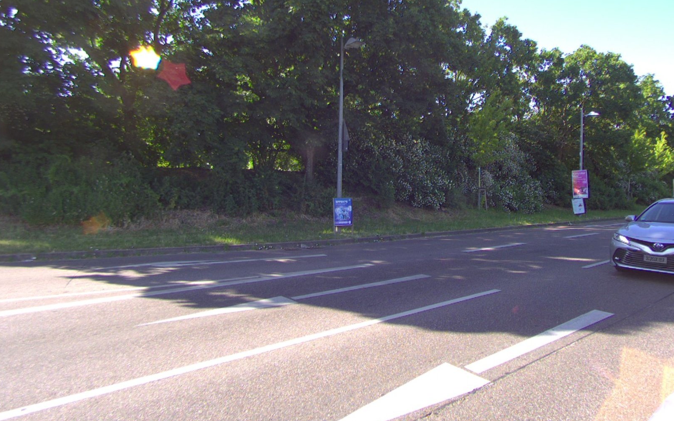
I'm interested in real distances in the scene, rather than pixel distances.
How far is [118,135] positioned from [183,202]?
477 cm

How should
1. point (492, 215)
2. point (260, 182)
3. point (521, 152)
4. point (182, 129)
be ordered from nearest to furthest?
point (182, 129) < point (260, 182) < point (492, 215) < point (521, 152)

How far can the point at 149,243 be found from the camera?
34.0 feet

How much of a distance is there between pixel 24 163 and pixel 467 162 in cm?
1899

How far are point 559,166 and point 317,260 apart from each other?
26191mm

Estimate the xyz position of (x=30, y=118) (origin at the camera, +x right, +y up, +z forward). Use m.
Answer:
(-10.94, 3.18, 15.02)

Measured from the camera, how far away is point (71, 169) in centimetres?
1281

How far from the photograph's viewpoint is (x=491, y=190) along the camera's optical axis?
22987 millimetres

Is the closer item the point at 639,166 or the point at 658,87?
the point at 639,166

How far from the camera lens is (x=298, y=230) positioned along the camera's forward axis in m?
13.7

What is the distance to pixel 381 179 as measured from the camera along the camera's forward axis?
19757 mm

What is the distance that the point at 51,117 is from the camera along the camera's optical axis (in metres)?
14.6

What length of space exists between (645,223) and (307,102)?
9.87 m

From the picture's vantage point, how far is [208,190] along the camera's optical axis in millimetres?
14585

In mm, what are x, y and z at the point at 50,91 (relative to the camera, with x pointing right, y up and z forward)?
(-9225, 3702, 13494)

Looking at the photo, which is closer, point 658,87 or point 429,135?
point 429,135

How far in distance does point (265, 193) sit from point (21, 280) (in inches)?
344

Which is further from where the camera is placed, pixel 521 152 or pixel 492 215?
pixel 521 152

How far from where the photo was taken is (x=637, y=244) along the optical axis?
24.3 ft

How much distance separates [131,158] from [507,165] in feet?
68.7

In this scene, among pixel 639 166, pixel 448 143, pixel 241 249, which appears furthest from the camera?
pixel 639 166

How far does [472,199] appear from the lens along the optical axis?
2291cm

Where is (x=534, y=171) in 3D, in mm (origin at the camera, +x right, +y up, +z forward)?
(15211, 2914, 31507)
